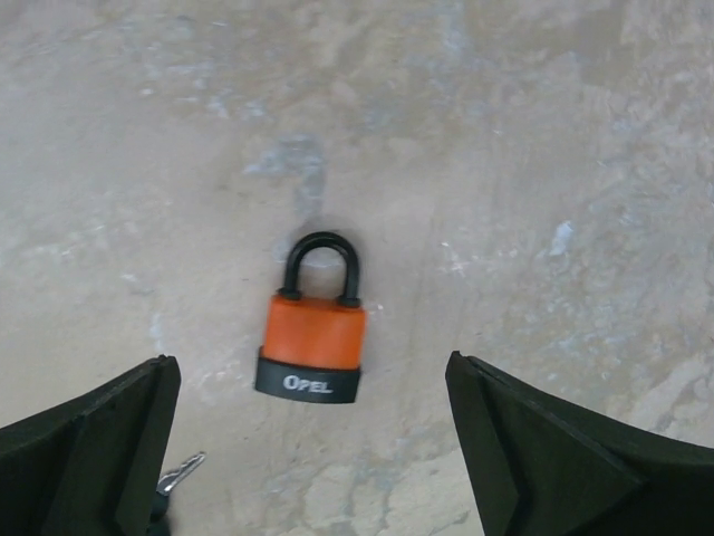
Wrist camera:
In 'from the camera, the key at pixel <187, 469> is on the ___ of the padlock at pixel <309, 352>', which option is incorrect, left or right?
Right.
Which way should the camera pan to bring the key at pixel <187, 469> to the middle of the frame: left or right?
Left.
If you crop this photo a little at a time from the bottom edge, which of the key at pixel <187, 469> or the padlock gets cut off first?
The key.
If the photo were flipped upside down, which of the key at pixel <187, 469> or the padlock would end up nearer the bottom edge?
The padlock.
